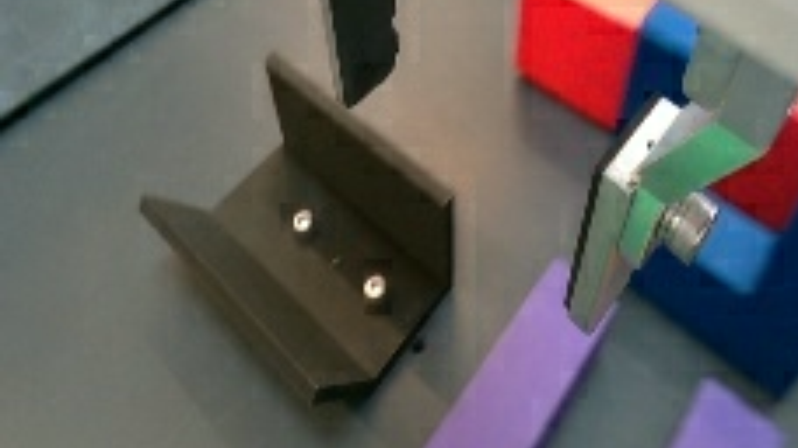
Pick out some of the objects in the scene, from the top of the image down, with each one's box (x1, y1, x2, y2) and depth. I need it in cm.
- blue U-shaped block: [620, 0, 696, 122], 19.4 cm
- black metal bracket: [140, 56, 452, 402], 27.2 cm

